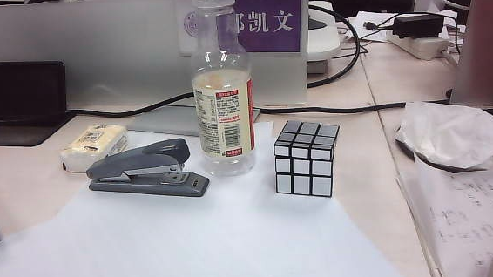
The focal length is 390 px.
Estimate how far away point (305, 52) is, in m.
0.57
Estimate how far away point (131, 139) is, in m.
0.56
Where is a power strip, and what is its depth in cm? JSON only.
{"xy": [425, 48], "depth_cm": 75.0}
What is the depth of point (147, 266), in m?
0.34
